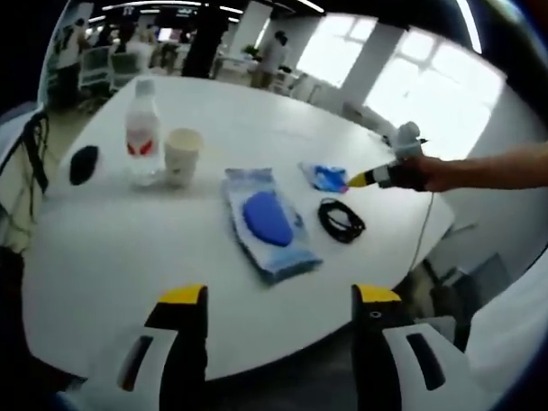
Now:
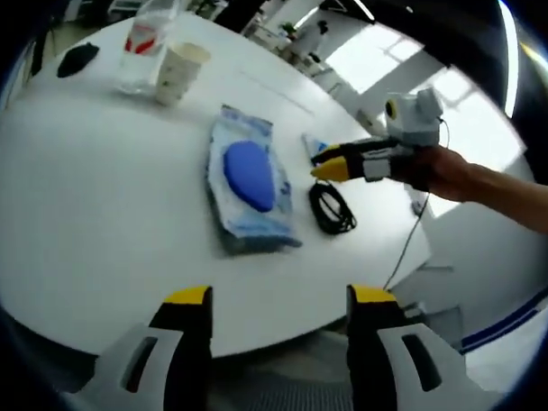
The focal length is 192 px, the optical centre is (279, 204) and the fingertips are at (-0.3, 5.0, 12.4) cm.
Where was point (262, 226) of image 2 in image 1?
[288, 258]
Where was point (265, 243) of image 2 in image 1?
[294, 269]
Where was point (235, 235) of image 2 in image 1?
[271, 272]
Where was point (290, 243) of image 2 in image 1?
[313, 262]
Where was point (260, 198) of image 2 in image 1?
[280, 237]
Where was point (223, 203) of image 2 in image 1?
[256, 251]
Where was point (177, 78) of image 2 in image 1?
[184, 165]
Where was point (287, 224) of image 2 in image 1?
[306, 249]
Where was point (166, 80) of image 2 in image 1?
[175, 168]
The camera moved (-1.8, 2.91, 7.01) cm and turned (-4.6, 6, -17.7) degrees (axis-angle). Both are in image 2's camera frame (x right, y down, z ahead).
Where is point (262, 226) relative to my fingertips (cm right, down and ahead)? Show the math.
Same point in image 1: (288, 258)
Lens distortion: too large to triangulate
Estimated depth ≈ 21.0 cm
Right of the camera = (x - centre x) · depth / focal length = (262 - 279) · 21.0 / 192 = -1.9 cm
Down from the camera = (y - centre y) · depth / focal length = (226 - 204) · 21.0 / 192 = 2.4 cm
Offset = (right, down, depth) - fingertips = (-1.9, 2.4, 21.0) - (-0.3, 5.0, 12.4) = (-1.6, -2.6, 8.6) cm
If I closed now, would that point be between the fingertips? no
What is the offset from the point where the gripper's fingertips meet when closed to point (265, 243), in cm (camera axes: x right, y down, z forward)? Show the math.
Same point in image 1: (294, 269)
Lens distortion: small
Corrected for the turn = (294, 269) rotated by (4.6, -6, 17.7) degrees = (256, 251)
Shift in x = 256 - 265 = -9 px, too small to triangulate
Estimated depth ≈ 21.9 cm
Right of the camera ≈ -1.7 cm
Down from the camera ≈ 4.6 cm
Offset = (right, down, depth) - fingertips = (-1.7, 4.6, 21.9) - (-0.3, 5.0, 12.4) = (-1.4, -0.4, 9.5) cm
If I closed now, would that point be between the fingertips? no
